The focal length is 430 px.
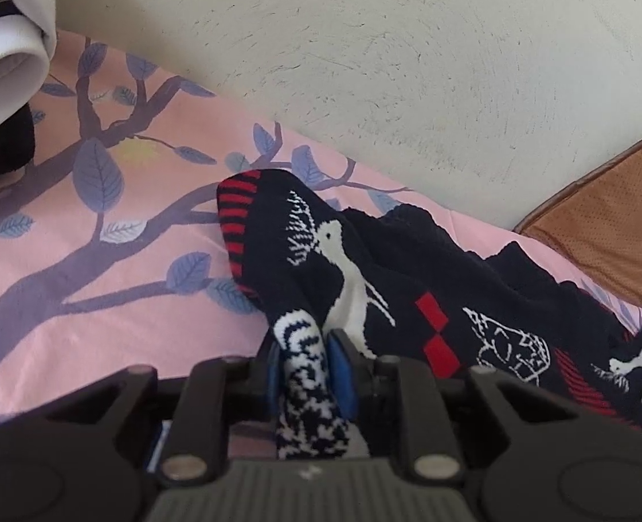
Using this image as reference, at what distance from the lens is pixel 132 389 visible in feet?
0.28

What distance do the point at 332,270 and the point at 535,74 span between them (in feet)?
0.85

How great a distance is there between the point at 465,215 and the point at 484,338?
17.1 centimetres

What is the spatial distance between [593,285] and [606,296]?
0.03 metres

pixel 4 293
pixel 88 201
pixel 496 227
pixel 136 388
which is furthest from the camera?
pixel 496 227

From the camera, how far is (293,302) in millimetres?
146

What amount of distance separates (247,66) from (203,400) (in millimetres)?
260

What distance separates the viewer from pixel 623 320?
41.5cm

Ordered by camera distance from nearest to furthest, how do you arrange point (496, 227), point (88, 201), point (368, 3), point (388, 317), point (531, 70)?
point (88, 201)
point (388, 317)
point (368, 3)
point (531, 70)
point (496, 227)

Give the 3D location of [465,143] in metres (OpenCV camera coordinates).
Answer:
(0.122, -0.098, 0.337)

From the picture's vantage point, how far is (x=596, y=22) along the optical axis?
0.851 feet

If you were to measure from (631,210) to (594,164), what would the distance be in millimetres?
89

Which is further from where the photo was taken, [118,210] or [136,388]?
[118,210]

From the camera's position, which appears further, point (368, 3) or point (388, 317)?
point (368, 3)

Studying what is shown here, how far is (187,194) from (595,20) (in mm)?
342

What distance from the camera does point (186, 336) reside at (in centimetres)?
15.0

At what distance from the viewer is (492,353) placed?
0.22 m

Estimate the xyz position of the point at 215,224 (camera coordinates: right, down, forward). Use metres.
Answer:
(-0.051, -0.017, 0.203)

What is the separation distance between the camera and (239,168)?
252mm

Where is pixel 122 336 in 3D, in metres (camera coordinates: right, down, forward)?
(-0.068, 0.027, 0.136)

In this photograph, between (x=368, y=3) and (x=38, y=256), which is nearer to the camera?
(x=38, y=256)

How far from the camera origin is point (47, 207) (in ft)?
0.51

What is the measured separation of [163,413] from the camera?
90mm
